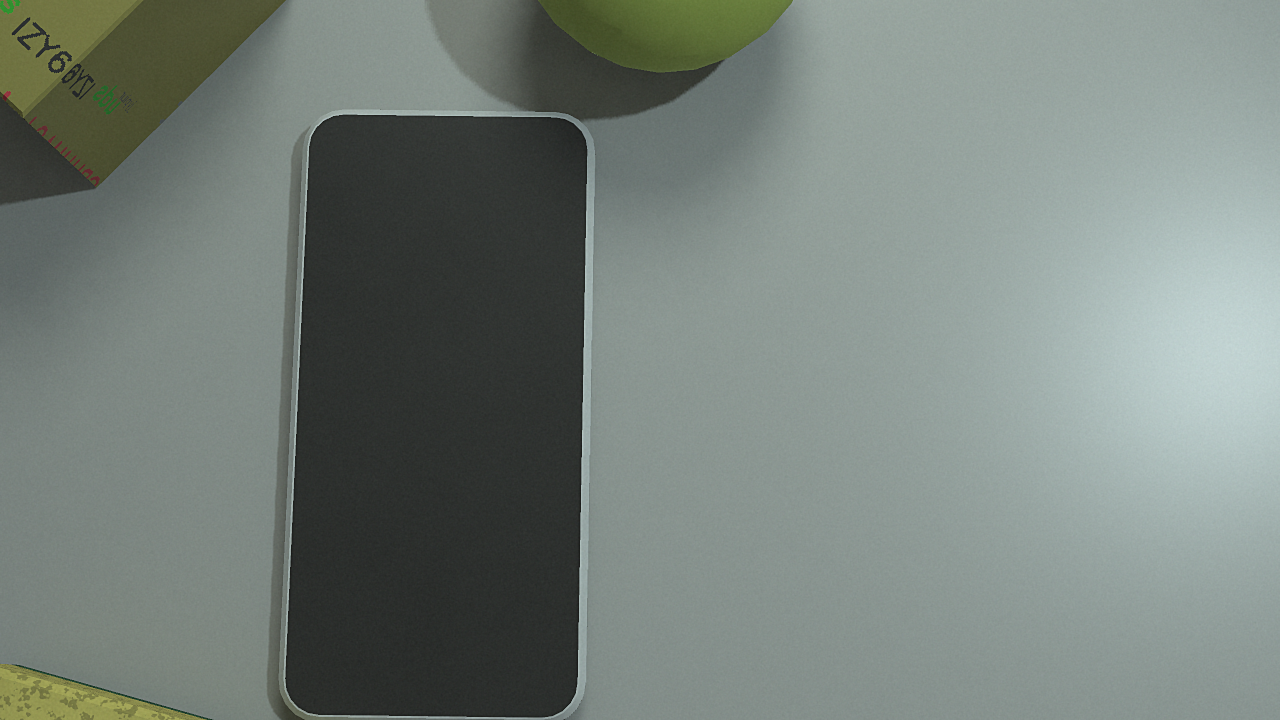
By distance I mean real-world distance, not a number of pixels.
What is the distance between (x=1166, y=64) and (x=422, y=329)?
213 mm

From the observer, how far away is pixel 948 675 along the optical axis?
0.486m

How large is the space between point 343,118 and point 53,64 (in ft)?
0.268

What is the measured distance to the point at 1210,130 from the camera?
51.1 centimetres

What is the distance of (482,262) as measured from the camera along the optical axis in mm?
496

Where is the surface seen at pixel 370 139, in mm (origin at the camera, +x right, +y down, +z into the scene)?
(-71, -58, 502)

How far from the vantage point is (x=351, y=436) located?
0.488 meters

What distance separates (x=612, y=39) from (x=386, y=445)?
0.118 meters

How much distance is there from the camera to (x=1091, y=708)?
484 millimetres

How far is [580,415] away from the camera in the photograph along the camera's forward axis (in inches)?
19.25

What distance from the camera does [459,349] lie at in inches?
19.36

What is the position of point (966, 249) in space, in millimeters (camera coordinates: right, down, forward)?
(87, -29, 505)

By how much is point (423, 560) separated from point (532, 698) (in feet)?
0.146

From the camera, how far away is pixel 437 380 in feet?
1.609

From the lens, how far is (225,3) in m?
0.488

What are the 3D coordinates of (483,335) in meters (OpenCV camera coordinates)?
(-0.041, -0.006, 0.493)

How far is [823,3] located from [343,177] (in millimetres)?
138

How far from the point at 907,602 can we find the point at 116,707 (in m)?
0.198
